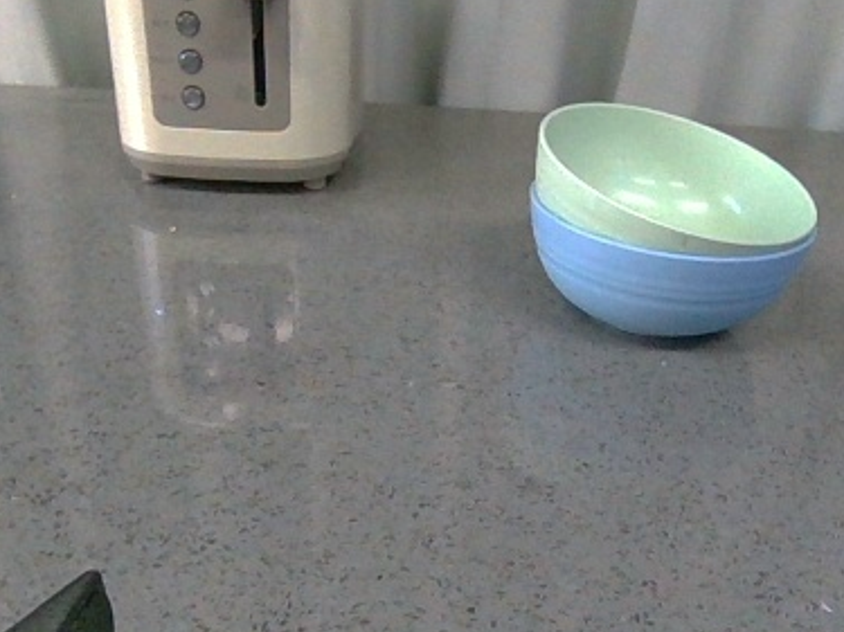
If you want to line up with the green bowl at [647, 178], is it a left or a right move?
right
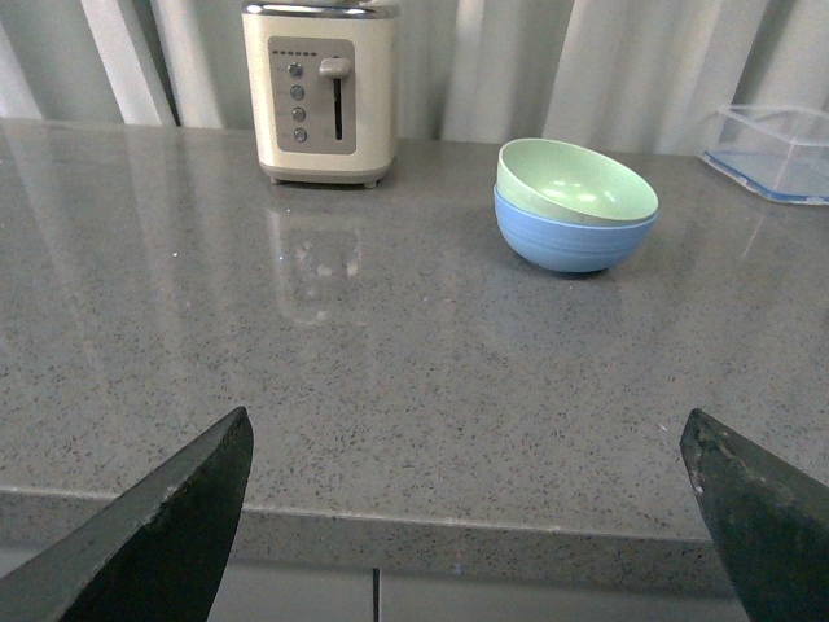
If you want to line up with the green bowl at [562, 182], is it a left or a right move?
right
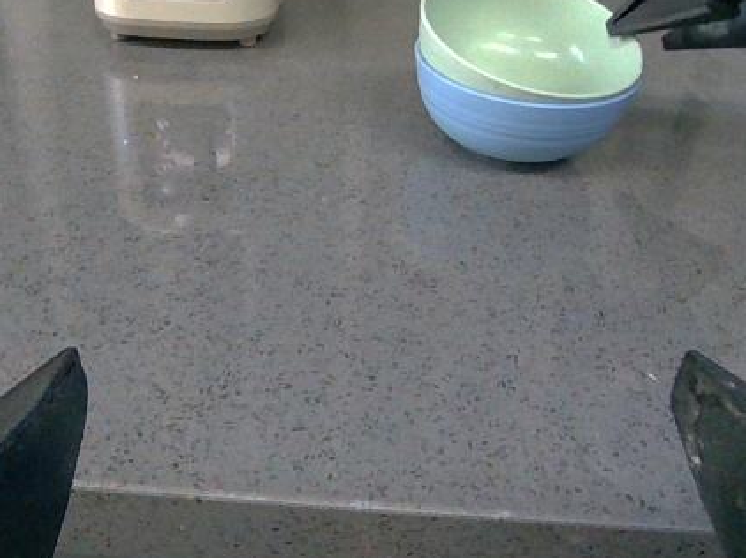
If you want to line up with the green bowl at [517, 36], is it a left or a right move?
right
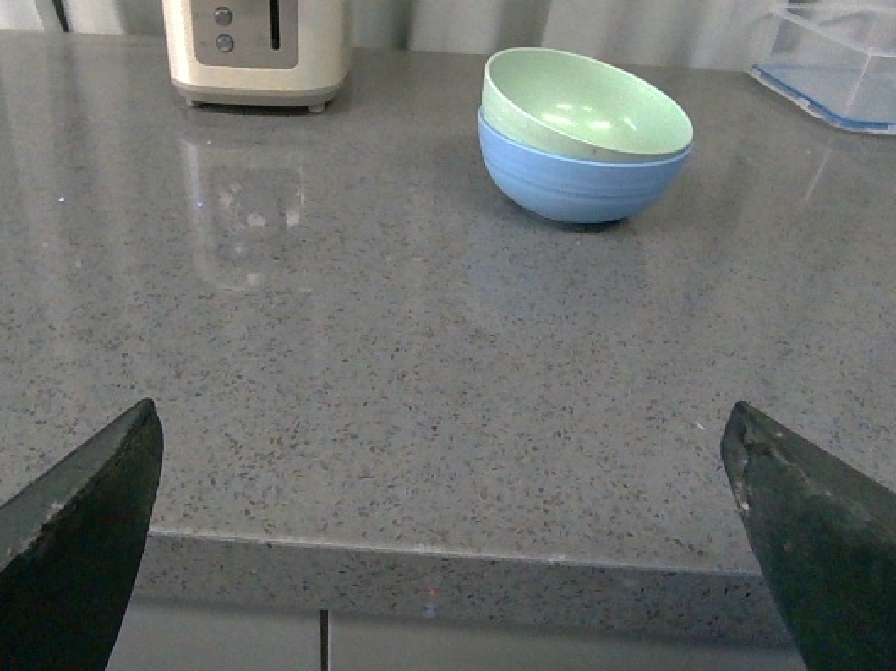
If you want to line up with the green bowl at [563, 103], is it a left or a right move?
right
